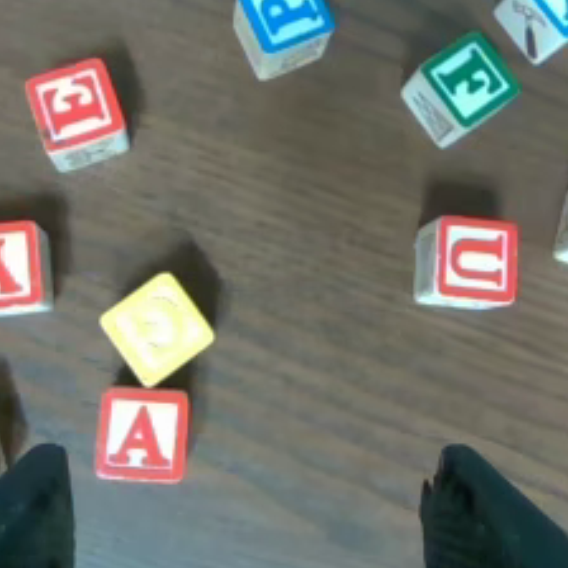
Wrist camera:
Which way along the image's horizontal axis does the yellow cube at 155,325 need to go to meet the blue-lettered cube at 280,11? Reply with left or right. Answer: Right
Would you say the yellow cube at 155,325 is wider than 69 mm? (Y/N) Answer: N
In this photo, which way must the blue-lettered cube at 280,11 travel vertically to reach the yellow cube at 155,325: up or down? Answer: Down
